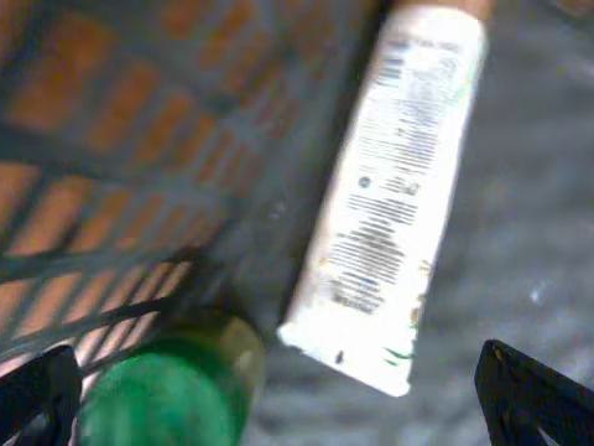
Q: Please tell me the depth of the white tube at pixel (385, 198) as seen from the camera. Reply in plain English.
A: Measured from the camera, the white tube at pixel (385, 198) is 20.4 centimetres away.
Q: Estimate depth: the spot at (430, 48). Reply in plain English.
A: In this image, the depth of the spot at (430, 48) is roughly 18.6 centimetres.
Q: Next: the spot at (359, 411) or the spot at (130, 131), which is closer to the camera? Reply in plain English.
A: Between the spot at (359, 411) and the spot at (130, 131), the one that comes first in depth is the spot at (130, 131).
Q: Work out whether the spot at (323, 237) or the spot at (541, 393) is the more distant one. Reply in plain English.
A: In terms of distance to the camera, between the spot at (323, 237) and the spot at (541, 393) the larger belongs to the spot at (323, 237).
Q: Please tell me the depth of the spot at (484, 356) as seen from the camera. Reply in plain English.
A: The distance from the camera to the spot at (484, 356) is 9.4 centimetres.
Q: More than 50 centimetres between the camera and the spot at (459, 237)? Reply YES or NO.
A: NO.
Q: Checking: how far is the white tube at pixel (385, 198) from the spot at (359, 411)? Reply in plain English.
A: The direct distance between the white tube at pixel (385, 198) and the spot at (359, 411) works out to 12.8 centimetres.
